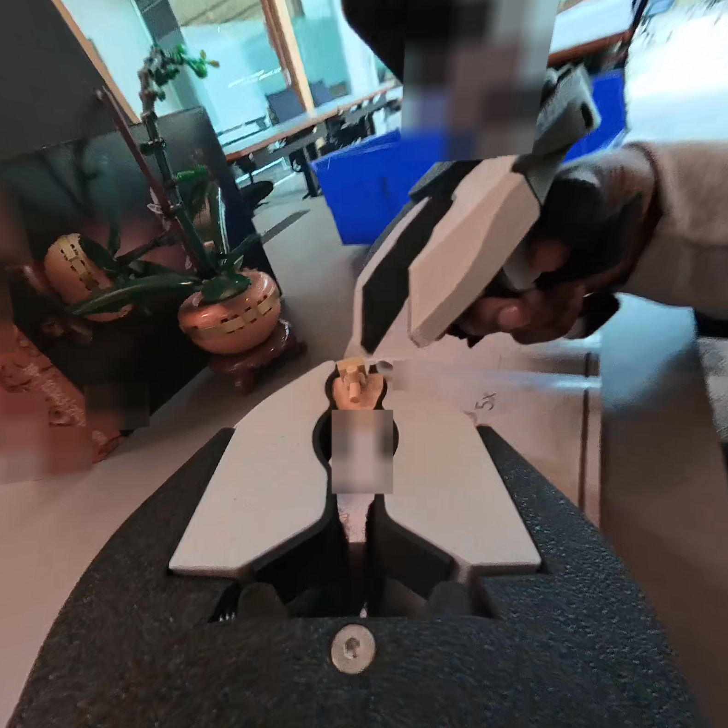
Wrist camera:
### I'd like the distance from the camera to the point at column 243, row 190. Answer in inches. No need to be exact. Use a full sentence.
From the lens, the point at column 243, row 190 is about 113 in away.

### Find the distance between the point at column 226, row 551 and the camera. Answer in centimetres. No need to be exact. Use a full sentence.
The point at column 226, row 551 appears at a camera distance of 6 cm.

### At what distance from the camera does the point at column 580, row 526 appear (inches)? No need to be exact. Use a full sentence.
The distance between the lens and the point at column 580, row 526 is 3 in.

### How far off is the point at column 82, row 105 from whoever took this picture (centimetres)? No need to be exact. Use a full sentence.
Measured from the camera, the point at column 82, row 105 is 38 cm away.

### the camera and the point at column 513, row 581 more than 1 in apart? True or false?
True

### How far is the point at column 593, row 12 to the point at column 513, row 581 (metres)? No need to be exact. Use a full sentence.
Taking depth into account, the point at column 593, row 12 and the point at column 513, row 581 are 3.18 m apart.

